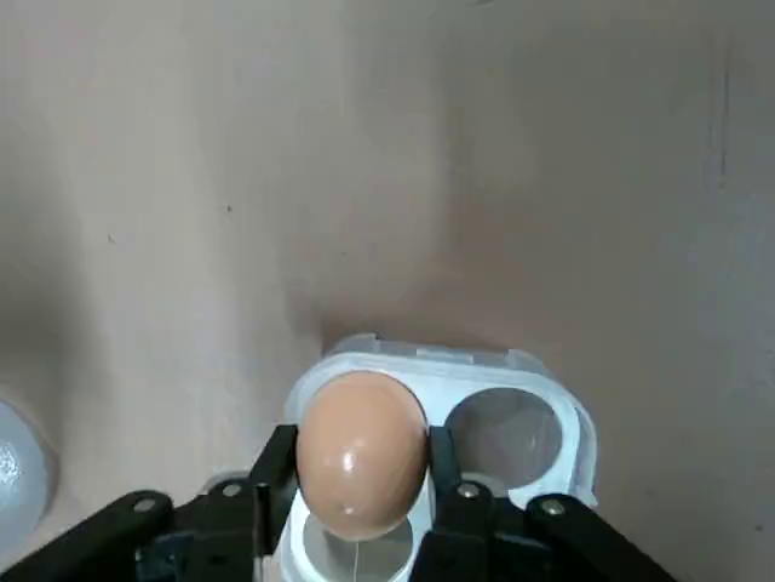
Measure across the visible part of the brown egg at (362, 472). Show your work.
Real span ≈ 4.9 cm
Opposite edges: (362, 371), (362, 540)
Apparent span = 540 − 371 = 169 px
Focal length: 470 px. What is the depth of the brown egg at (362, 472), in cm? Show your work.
Depth = focal length × real span / apparent span = 470 × 4.9 / 169 = 13.6 cm
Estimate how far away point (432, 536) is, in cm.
8.4
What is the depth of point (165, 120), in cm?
17.5
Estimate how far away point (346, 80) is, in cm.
16.7
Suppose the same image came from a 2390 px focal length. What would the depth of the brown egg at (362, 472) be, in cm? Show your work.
Depth = focal length × real span / apparent span = 2390 × 4.9 / 169 = 69.3 cm
